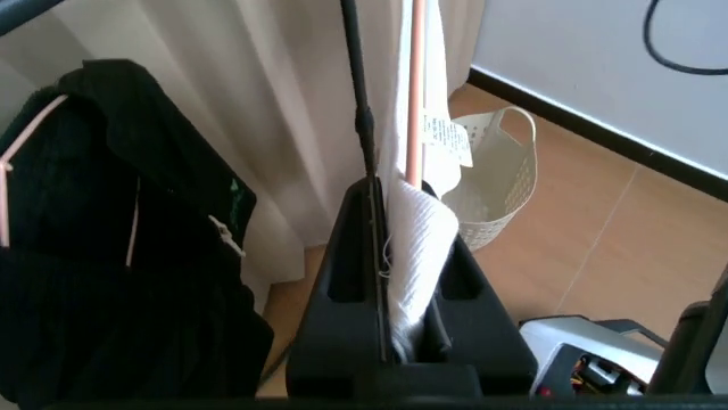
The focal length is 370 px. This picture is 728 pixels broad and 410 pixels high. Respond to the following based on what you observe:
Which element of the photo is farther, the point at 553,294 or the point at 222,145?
the point at 553,294

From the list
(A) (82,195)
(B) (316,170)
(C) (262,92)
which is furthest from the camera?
(B) (316,170)

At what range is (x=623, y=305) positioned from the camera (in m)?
1.145

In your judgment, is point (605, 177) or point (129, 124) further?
point (605, 177)

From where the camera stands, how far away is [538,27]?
4.176ft

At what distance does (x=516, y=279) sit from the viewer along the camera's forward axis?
1242 millimetres

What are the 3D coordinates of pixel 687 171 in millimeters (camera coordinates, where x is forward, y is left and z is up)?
(1283, -1157, 114)

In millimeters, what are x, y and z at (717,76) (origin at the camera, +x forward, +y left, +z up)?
(1052, -1030, 365)

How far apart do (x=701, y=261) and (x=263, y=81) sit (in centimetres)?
144.1

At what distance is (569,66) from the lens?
1.305m

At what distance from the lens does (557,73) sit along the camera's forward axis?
1.349 meters

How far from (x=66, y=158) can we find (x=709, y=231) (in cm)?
170.1

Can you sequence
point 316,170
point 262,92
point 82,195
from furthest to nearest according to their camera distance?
point 316,170, point 262,92, point 82,195

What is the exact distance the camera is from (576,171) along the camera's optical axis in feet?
4.613

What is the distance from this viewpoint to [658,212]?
1286 millimetres

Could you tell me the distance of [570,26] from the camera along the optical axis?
47.40 inches

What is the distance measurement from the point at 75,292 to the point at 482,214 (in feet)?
4.122

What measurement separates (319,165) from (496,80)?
92.6cm

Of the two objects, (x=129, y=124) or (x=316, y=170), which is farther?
(x=316, y=170)

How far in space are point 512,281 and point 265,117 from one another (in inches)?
37.64

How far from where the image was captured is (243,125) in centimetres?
78.2

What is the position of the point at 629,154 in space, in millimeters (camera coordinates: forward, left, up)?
(1383, -1025, 188)

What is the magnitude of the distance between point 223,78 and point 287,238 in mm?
620
